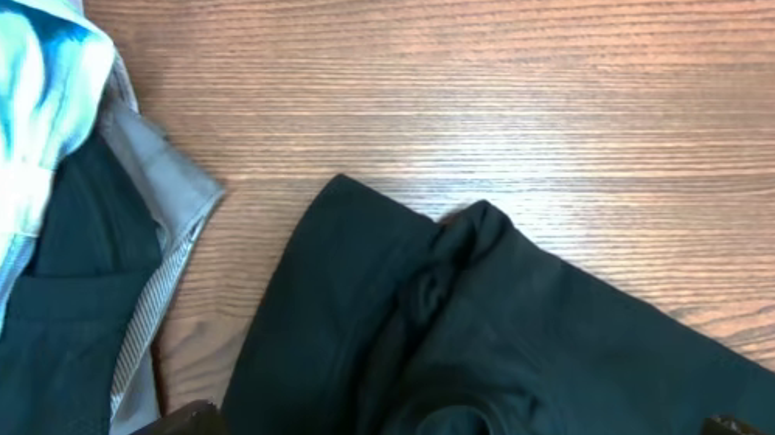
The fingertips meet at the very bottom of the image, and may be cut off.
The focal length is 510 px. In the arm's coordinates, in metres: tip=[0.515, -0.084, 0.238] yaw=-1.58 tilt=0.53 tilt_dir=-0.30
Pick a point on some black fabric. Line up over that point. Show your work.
Black fabric: at (38, 384)
Going straight down, the gripper lands at: (402, 320)
Error right in the picture ~ -0.164 m
Error up in the picture ~ -0.021 m
Picture right, in the arm's axes = (cos(yaw), sin(yaw)) = (cos(-1.58), sin(-1.58)) = (-0.009, -1.000)
Picture up, in the arm's axes = (-sin(yaw), cos(yaw)) = (1.000, -0.009)
Move = error right * picture right + error up * picture up = -0.164 * (-0.009, -1.000) + (-0.021) * (1.000, -0.009) = (-0.020, 0.164) m
Target = tip + move = (0.515, -0.084) + (-0.020, 0.164) = (0.495, 0.080) m
Length of the move = sqrt((-0.020)**2 + 0.164**2) = 0.165 m
Lined up already (within 0.02 m)? 0.165 >= 0.02, so no
